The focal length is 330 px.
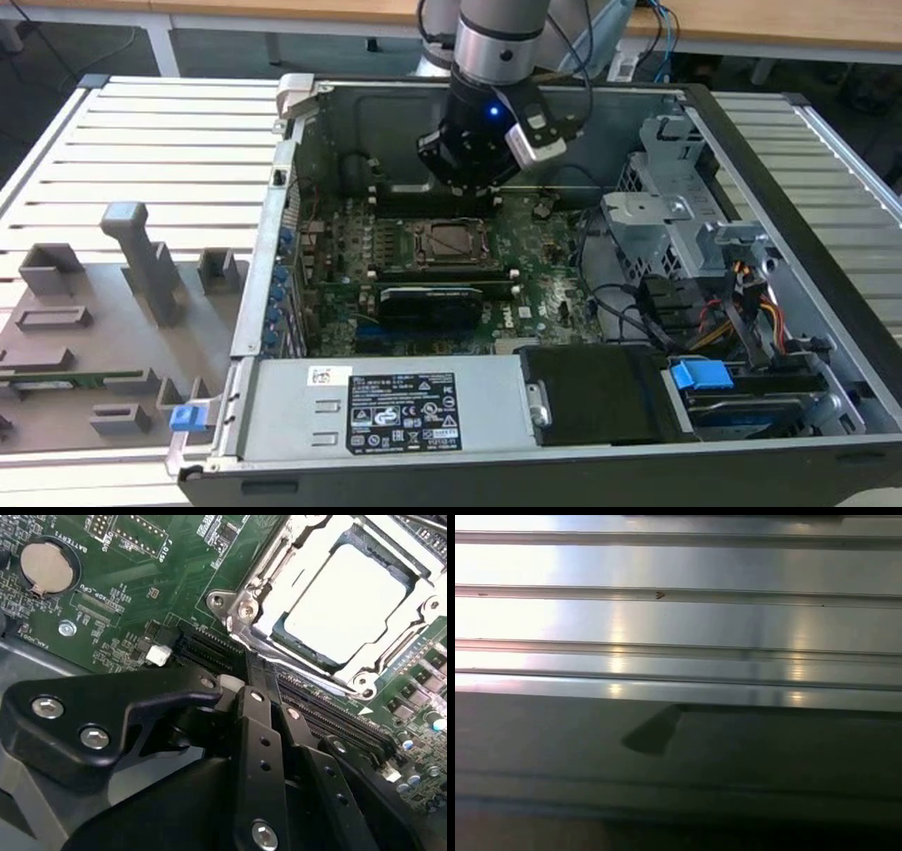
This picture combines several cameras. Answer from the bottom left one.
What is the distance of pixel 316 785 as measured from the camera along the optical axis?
3.32 inches

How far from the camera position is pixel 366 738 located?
19.0 cm

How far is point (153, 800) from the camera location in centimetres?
6.7

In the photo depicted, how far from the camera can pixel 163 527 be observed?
5.24 inches

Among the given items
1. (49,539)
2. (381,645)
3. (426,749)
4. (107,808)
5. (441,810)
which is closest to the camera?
(107,808)

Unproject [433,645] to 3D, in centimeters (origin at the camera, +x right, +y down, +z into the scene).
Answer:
(10.4, -1.9, 16.2)

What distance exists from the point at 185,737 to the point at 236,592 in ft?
0.23

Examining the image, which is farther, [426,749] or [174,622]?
[426,749]

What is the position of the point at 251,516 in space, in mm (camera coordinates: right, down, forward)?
(11, -65, 132)

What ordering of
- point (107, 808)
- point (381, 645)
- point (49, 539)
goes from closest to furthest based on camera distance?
point (107, 808), point (49, 539), point (381, 645)

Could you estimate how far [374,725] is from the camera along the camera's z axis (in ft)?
0.62

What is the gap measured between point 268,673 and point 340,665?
0.134 ft

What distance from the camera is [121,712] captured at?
3.16 inches

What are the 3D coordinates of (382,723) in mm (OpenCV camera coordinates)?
(91, 23, 187)

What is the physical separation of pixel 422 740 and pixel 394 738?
0.062 feet

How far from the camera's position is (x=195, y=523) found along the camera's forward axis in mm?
133

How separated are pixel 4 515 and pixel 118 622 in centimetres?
5.6

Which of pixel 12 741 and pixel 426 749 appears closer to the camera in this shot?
pixel 12 741

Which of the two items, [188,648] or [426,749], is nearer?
[188,648]

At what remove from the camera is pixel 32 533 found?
0.436 ft

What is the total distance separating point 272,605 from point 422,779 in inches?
6.43

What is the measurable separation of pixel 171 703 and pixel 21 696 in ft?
0.12

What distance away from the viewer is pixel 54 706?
72 mm
